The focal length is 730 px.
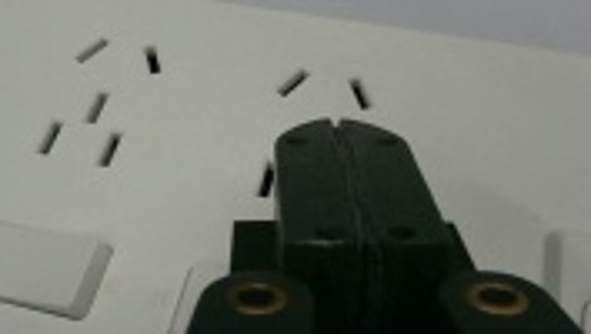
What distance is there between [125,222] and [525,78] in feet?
0.269

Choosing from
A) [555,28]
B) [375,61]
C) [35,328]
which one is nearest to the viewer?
[35,328]

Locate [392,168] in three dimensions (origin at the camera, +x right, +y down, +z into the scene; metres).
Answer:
(0.012, 0.000, 0.094)

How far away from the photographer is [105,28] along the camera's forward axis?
155 millimetres

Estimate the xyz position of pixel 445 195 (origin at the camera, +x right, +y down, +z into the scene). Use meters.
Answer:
(0.027, 0.005, 0.130)

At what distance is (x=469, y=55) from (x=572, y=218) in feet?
0.131

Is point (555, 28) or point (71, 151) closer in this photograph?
point (71, 151)

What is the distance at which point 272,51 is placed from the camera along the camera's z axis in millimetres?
149

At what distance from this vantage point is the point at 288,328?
68 mm

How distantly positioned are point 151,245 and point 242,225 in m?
0.038

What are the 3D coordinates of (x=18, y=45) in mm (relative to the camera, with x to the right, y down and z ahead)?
(-60, -26, 153)

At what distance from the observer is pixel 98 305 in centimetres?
12.0

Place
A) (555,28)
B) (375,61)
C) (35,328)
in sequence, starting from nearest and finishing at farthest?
(35,328) < (375,61) < (555,28)

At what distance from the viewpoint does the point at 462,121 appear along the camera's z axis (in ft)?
0.454

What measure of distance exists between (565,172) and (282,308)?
79mm

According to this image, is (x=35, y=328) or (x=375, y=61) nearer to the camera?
(x=35, y=328)

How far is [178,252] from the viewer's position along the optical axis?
125mm

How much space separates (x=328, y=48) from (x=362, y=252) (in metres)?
0.078

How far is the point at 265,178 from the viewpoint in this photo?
13.4cm

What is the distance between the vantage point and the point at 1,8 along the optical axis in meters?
0.159

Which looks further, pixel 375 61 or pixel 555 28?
pixel 555 28

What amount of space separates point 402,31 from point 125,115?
60 millimetres

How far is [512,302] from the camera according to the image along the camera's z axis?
2.92 inches
